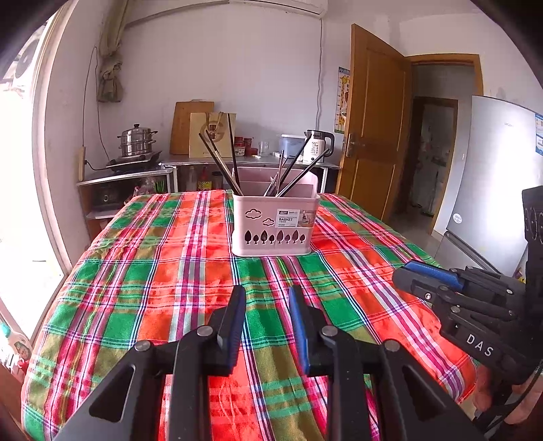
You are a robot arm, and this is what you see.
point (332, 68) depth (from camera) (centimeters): 137.1
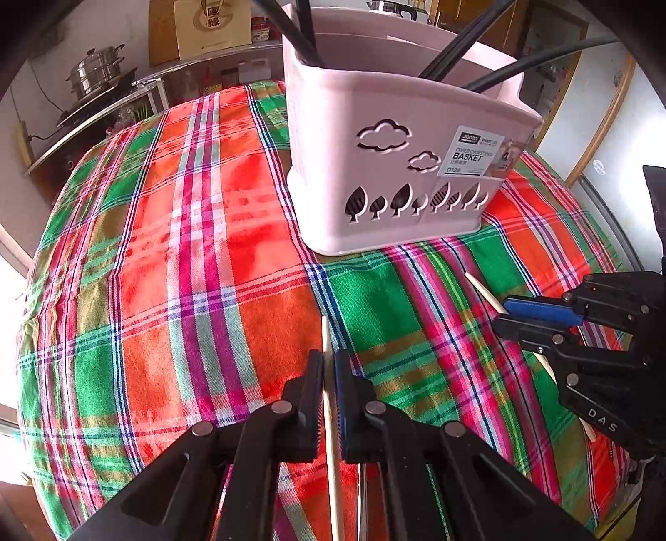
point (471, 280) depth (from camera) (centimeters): 15.5
